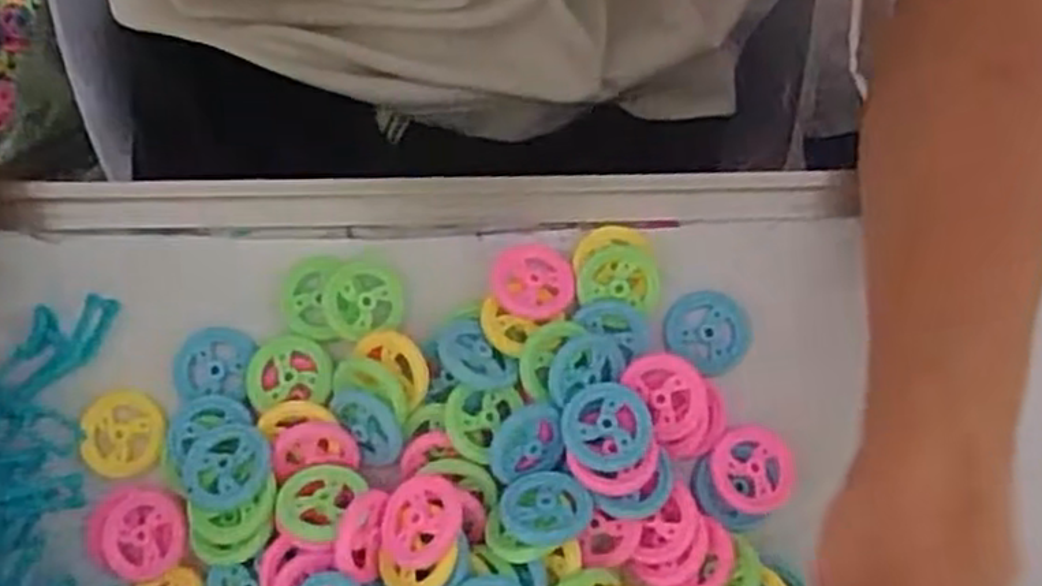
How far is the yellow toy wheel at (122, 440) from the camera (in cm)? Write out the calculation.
Edge pixels: (122, 389), (122, 480)
Physical span ≈ 3.2 cm
Span in the image = 480 - 389 = 91 px
Focal length ≈ 950 px
Depth = focal length * physical span / span in the image = 950 * 3.2 / 91 = 33.4 cm
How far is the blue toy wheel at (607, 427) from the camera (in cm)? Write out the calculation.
Edge pixels: (559, 427), (653, 427)
Physical span ≈ 3.1 cm
Span in the image = 653 - 559 = 94 px
Depth = focal length * physical span / span in the image = 950 * 3.1 / 94 = 31.3 cm
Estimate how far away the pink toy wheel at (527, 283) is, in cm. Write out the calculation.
Edge pixels: (488, 285), (576, 285)
Physical span ≈ 3.1 cm
Span in the image = 576 - 488 = 88 px
Depth = focal length * physical span / span in the image = 950 * 3.1 / 88 = 33.5 cm
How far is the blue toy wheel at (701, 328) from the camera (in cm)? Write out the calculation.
Edge pixels: (662, 333), (751, 333)
Physical span ≈ 3.2 cm
Span in the image = 751 - 662 = 89 px
Depth = focal length * physical span / span in the image = 950 * 3.2 / 89 = 34.2 cm
